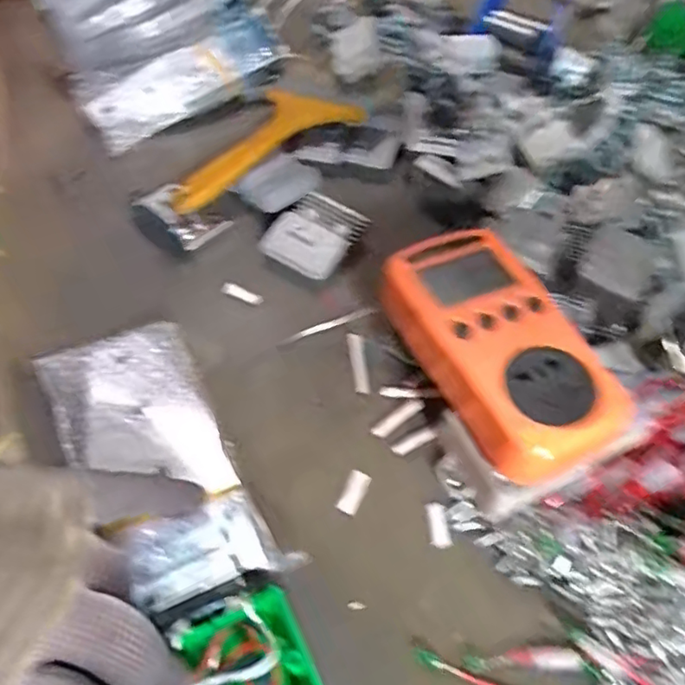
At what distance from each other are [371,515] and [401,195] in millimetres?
238

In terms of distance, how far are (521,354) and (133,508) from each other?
0.178 metres

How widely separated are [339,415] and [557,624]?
14.2cm

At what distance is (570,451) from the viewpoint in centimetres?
24.8

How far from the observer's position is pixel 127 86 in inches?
17.87

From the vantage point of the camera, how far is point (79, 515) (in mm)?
214

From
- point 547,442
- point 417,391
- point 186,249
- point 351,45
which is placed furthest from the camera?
point 351,45

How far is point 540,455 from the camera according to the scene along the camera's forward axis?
0.243 m

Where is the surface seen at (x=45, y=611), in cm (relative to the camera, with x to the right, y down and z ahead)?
(-9.0, 8.1, 17.8)

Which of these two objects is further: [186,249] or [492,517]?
[186,249]

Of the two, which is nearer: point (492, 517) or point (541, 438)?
point (541, 438)

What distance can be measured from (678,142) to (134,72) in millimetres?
445

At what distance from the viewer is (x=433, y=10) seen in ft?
1.858

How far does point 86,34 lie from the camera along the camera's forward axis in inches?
17.34

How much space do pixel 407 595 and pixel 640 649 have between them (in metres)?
0.102

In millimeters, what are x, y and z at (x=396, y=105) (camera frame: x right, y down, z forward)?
(41, -180, 448)

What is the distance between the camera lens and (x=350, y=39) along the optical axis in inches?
16.70

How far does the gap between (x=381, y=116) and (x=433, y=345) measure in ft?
0.793

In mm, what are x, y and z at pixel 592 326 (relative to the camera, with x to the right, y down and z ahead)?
(137, -9, 322)

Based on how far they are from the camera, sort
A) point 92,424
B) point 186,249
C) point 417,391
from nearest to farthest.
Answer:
point 92,424 → point 417,391 → point 186,249

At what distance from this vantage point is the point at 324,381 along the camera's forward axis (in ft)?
1.085

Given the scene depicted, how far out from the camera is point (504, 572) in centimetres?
27.3

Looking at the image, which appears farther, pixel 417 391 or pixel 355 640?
pixel 417 391
